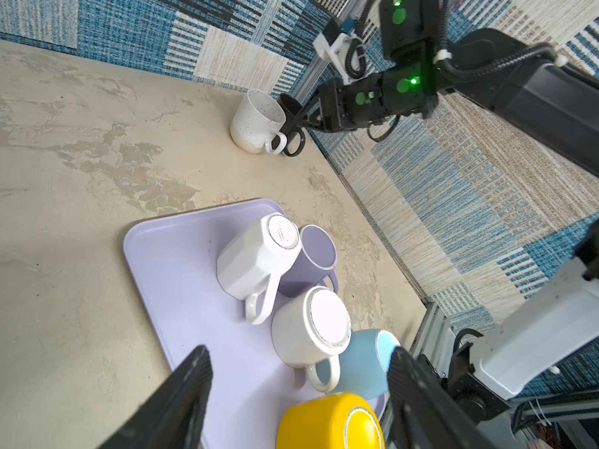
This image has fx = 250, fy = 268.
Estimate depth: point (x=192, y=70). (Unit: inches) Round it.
It's about 22 inches away.
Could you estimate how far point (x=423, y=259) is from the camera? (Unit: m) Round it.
Around 0.71 meters.
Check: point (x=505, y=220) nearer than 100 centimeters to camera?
yes
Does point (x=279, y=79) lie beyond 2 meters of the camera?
no
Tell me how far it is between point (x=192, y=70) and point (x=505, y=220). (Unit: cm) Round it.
Somewhere around 79 centimeters.
